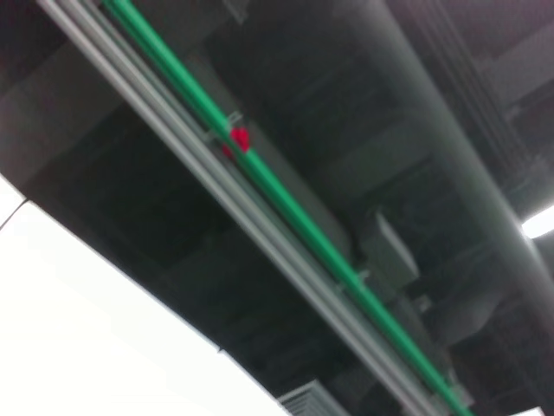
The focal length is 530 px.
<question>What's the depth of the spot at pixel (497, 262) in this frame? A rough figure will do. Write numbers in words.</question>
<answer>Three hundred two centimetres.</answer>
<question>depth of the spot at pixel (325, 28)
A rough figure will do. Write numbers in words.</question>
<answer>Two hundred forty-eight centimetres.</answer>
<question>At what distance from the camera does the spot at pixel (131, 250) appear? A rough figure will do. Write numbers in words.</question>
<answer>Three hundred three centimetres.</answer>
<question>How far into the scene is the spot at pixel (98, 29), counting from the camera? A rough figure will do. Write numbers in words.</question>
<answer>One hundred ninety-five centimetres.</answer>
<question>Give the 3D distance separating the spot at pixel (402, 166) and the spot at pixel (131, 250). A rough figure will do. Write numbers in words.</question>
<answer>One hundred fifty-eight centimetres.</answer>
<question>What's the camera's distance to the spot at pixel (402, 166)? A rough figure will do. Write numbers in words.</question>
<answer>Two hundred seventy-five centimetres.</answer>
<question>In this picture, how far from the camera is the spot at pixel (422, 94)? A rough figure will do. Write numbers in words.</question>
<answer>Two hundred thirty-two centimetres.</answer>
